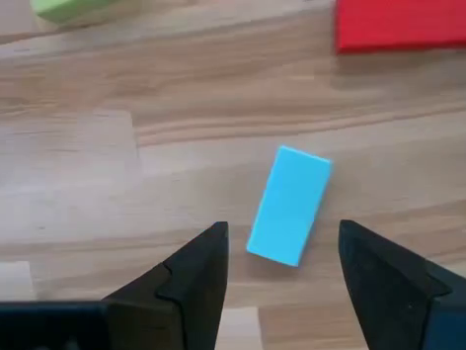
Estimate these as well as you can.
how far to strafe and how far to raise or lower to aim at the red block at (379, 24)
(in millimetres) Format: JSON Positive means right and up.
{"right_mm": 48, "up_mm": 71}

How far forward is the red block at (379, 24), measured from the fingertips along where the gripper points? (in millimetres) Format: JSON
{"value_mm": 74}

